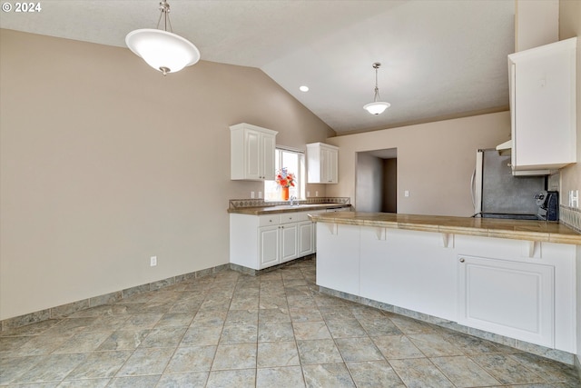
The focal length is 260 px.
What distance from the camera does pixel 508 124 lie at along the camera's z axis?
4.29m

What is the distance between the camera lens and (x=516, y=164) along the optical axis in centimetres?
195

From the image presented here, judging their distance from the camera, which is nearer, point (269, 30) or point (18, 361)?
point (18, 361)

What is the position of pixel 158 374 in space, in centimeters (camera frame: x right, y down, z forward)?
(-88, 120, 174)

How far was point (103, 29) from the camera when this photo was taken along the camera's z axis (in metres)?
2.64

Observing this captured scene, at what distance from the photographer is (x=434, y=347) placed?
2.02m

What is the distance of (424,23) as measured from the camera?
127 inches

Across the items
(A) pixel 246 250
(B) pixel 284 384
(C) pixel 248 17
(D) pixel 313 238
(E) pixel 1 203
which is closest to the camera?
(B) pixel 284 384

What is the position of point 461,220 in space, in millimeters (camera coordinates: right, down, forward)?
(1577, 243, 2412)

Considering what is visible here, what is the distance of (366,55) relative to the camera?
3902mm

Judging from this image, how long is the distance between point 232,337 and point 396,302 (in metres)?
1.56

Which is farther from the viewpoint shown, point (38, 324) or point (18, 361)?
point (38, 324)

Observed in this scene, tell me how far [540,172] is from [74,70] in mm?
4850

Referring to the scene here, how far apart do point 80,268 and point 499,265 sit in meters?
3.89

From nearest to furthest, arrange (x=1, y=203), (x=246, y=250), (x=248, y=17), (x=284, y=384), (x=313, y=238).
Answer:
1. (x=284, y=384)
2. (x=1, y=203)
3. (x=248, y=17)
4. (x=246, y=250)
5. (x=313, y=238)

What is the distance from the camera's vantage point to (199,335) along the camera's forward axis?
87.3 inches

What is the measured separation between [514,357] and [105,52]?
4.69 meters

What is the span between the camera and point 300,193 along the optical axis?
5.68m

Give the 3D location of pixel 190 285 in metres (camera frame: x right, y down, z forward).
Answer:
(-1.31, 1.19, 3.41)

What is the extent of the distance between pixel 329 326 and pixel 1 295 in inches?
115

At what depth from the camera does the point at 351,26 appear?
11.3 feet

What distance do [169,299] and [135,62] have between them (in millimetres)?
2818
